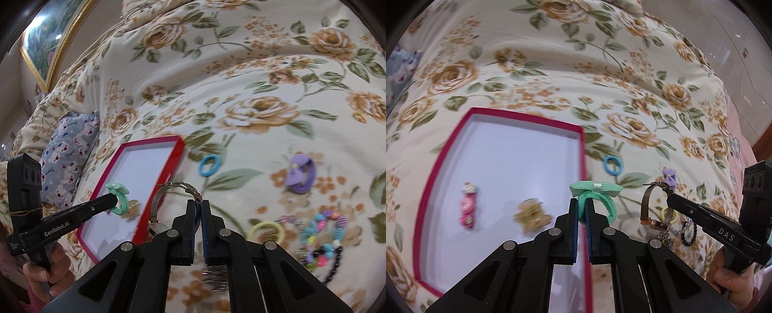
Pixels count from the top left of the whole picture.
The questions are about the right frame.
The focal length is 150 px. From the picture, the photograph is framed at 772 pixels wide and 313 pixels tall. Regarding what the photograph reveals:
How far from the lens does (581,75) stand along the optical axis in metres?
0.45

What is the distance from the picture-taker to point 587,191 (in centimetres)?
12.2

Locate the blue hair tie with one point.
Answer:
(612,165)

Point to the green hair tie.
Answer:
(598,201)

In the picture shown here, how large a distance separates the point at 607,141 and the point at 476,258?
308 mm

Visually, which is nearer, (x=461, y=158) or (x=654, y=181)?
(x=461, y=158)

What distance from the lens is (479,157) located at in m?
0.20

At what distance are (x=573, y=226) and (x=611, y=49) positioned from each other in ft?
1.84

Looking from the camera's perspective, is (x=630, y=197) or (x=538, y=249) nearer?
(x=538, y=249)

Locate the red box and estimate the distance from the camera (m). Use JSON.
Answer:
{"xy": [581, 154], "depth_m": 0.243}

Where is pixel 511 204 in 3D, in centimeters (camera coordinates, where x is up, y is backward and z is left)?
(-5.4, -17.9, 9.1)

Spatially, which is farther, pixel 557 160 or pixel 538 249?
pixel 557 160

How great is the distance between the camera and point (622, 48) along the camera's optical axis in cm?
41.6

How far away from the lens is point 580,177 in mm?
228

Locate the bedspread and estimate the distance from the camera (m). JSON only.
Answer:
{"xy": [555, 72], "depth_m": 0.416}

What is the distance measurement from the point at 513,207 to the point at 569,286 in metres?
0.12

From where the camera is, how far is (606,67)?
17.75 inches

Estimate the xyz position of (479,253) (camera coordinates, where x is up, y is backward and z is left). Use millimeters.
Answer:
(-109, -126, 122)

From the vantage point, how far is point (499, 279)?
41 millimetres

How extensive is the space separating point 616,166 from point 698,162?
347 millimetres

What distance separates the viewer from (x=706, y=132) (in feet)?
1.78
